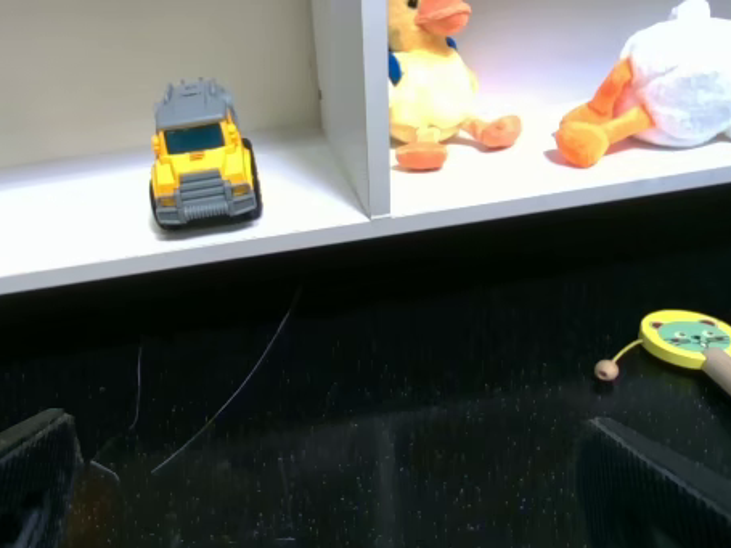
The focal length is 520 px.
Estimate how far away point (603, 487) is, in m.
0.09
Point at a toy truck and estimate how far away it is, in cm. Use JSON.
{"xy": [203, 187], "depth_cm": 28.8}
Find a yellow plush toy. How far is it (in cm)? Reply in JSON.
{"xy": [431, 81], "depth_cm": 35.0}
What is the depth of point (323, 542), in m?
0.24
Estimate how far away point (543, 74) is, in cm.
43.2
